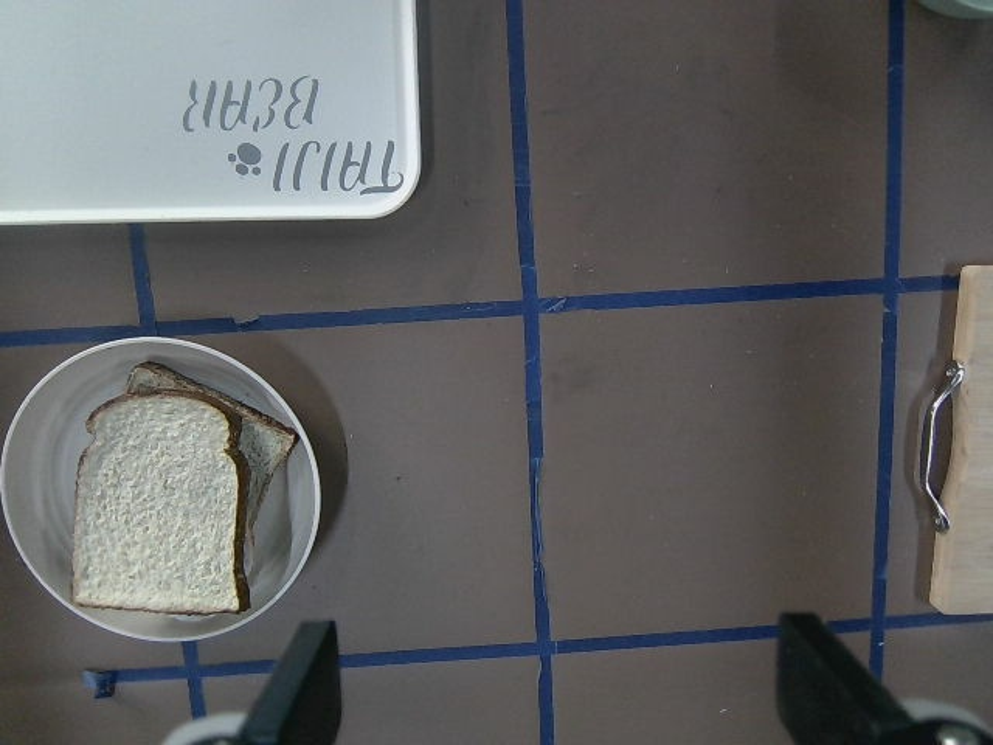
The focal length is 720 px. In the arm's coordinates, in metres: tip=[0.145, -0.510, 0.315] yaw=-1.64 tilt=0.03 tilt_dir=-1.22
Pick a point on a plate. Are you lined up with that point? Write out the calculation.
Plate: at (47, 441)
Going straight down, the gripper lands at: (504, 413)
Offset right in the picture ≈ -0.292 m
Offset up in the picture ≈ -0.007 m
Picture right, in the arm's axes = (cos(yaw), sin(yaw)) = (cos(-1.64), sin(-1.64)) = (-0.069, -0.998)
Picture up, in the arm's axes = (-sin(yaw), cos(yaw)) = (0.998, -0.069)
Move = offset right · picture right + offset up · picture up = -0.292 · (-0.069, -0.998) + (-0.007) · (0.998, -0.069) = (0.013, 0.292) m
Target = tip + move = (0.145, -0.510) + (0.013, 0.292) = (0.158, -0.218) m
Length of the move = √(0.013² + 0.292²) = 0.292 m
Lined up (within 0.02 m)? 0.292 ≥ 0.02, so no
